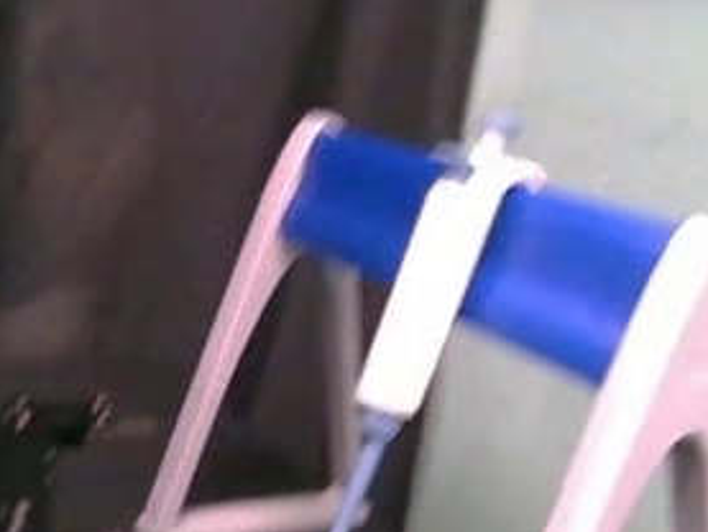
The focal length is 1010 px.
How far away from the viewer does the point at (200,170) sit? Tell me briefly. The point at (200,170) is at a depth of 37.1 inches.
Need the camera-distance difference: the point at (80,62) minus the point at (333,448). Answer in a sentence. The depth gap between the point at (333,448) and the farther point at (80,62) is 6.3 inches.
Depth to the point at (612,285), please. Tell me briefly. The depth of the point at (612,285) is 16.1 inches.
